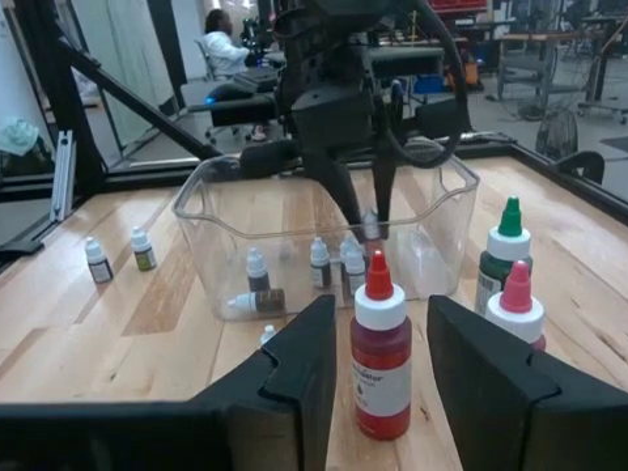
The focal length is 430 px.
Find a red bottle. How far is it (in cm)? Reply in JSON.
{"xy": [380, 356], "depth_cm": 22.7}
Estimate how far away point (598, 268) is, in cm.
41.4
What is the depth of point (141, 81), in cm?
410.4
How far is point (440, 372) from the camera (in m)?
0.094
